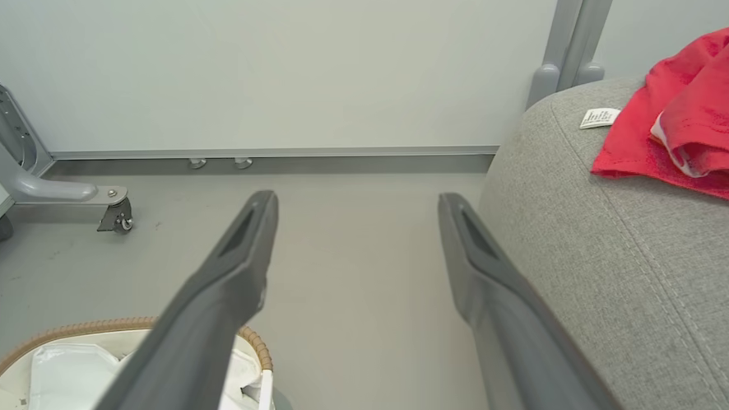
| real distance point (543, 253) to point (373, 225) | 0.41 metres |
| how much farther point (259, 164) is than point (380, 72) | 0.20 metres |
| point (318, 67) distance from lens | 0.64 metres |
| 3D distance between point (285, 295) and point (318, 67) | 0.36 metres |
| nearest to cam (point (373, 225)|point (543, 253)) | point (543, 253) |
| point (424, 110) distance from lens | 0.69 metres |
